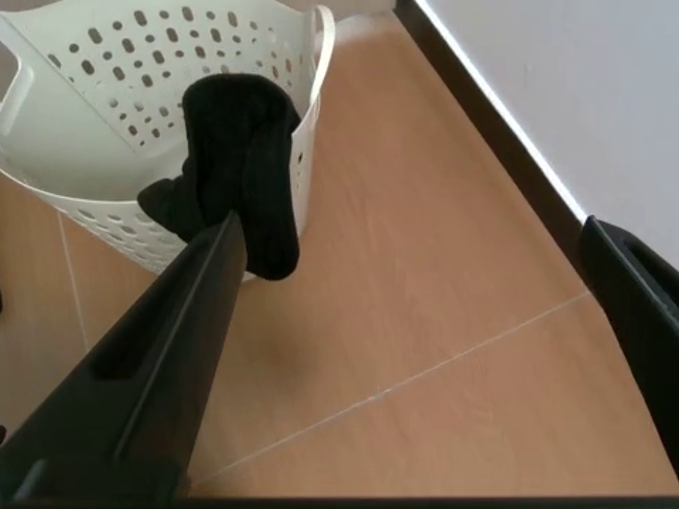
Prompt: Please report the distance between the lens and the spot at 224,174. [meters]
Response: 0.47 m

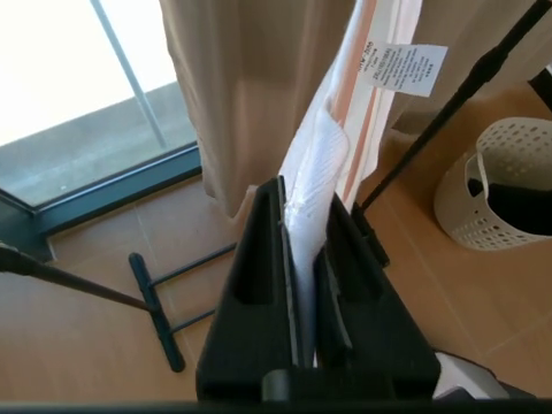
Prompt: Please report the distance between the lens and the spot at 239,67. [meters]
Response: 0.67 m

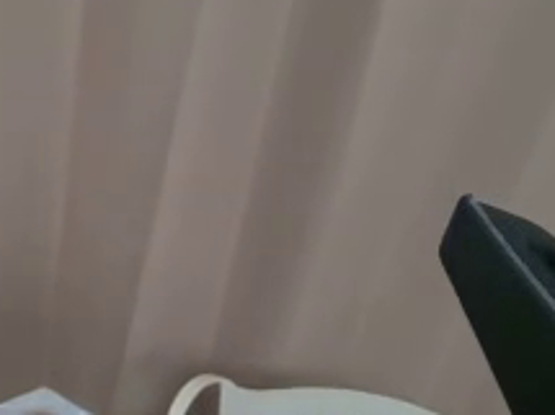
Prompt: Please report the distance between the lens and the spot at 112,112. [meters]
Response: 0.86 m

